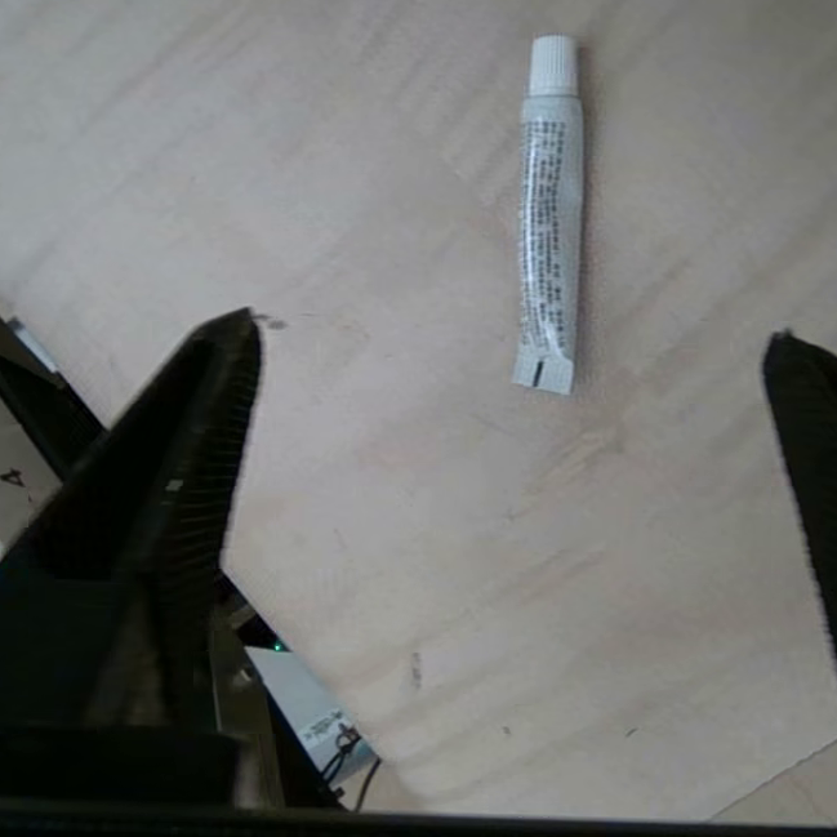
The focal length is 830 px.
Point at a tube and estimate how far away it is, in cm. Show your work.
Location: (552, 210)
Opposite edges: (545, 392), (557, 35)
Size in the image = sqrt((557 - 545)^2 + (392 - 35)^2) = 357 px
Real size: about 7.5 cm
Depth = focal length * real size / size in the image = 830 * 7.5 / 357 = 17.4 cm
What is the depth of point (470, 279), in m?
0.19
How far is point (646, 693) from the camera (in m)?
0.20
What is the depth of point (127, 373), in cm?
21.4
